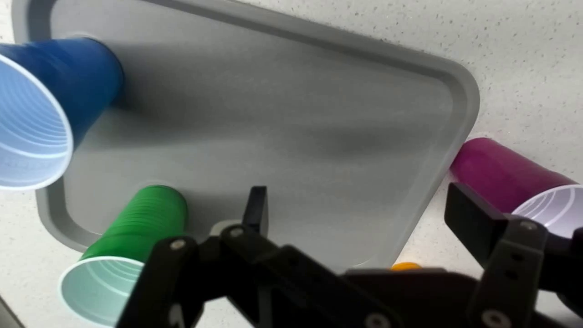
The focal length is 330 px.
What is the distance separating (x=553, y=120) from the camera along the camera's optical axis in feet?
1.189

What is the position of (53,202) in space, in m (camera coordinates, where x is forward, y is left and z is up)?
(0.351, 0.255, -0.045)

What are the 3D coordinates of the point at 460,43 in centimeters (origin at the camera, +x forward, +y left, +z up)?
(31.2, -15.6, 10.9)

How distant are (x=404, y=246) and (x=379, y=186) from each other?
0.114 m

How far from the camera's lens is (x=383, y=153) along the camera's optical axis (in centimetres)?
36.3

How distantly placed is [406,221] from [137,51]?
0.342 metres

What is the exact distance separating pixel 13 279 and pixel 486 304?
1.764 feet

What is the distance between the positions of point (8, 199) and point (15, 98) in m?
0.184

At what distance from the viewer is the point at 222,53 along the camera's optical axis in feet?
0.974

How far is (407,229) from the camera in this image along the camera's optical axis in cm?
40.5

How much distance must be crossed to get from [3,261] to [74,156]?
0.632 feet

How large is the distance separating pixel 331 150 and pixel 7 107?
0.893 ft

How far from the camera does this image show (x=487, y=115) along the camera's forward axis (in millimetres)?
353

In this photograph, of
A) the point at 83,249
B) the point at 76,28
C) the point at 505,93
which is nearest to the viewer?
the point at 76,28

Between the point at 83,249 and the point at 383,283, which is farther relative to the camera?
the point at 83,249

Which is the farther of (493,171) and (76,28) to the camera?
(493,171)

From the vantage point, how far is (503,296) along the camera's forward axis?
0.247ft

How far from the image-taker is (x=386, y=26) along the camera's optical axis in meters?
0.299

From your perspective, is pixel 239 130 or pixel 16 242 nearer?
pixel 239 130

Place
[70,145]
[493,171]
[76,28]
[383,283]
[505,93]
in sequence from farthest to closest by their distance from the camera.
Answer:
[505,93]
[493,171]
[76,28]
[70,145]
[383,283]

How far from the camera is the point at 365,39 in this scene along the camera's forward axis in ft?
0.953

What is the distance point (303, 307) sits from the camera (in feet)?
0.269

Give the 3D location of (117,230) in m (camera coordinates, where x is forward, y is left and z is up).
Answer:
(0.287, 0.153, -0.061)
